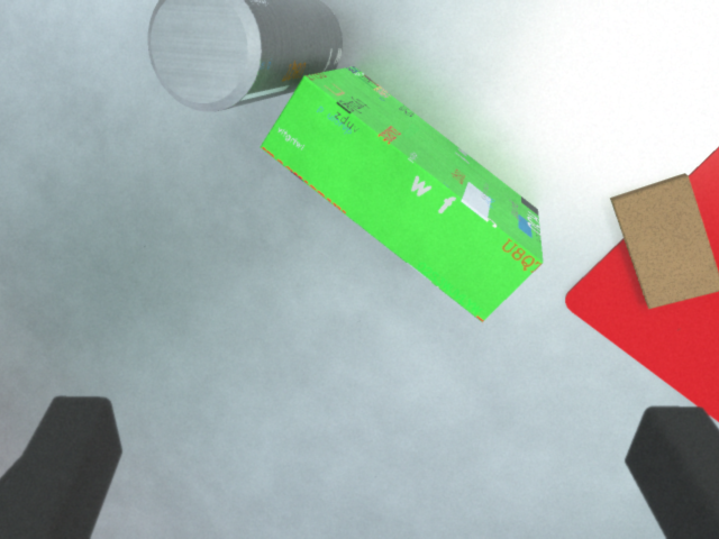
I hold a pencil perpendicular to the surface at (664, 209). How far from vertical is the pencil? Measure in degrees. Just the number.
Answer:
0
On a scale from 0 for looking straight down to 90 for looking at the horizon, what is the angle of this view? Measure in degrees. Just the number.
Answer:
25
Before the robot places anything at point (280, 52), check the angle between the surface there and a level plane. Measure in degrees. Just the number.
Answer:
90
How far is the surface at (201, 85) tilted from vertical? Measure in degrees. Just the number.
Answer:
90
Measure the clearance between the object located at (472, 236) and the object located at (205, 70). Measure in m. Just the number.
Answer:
0.008
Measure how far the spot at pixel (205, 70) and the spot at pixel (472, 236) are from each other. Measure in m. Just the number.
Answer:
0.141
